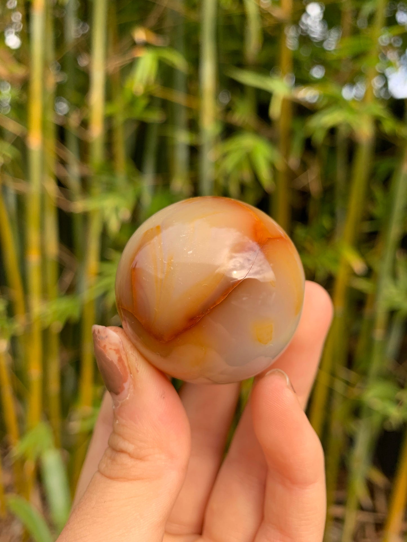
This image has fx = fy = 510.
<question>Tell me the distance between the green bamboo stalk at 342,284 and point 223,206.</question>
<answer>0.398 metres</answer>
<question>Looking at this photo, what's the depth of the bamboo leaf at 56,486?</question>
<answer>0.888 metres</answer>
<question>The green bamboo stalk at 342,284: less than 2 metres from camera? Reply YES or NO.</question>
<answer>YES</answer>
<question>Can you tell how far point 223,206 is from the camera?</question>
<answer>0.512 metres</answer>
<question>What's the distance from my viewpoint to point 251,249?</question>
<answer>0.490 metres</answer>
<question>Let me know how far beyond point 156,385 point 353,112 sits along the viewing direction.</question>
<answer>0.206 metres</answer>
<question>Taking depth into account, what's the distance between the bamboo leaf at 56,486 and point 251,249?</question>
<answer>0.638 metres</answer>
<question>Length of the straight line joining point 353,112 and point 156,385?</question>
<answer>0.475 metres</answer>
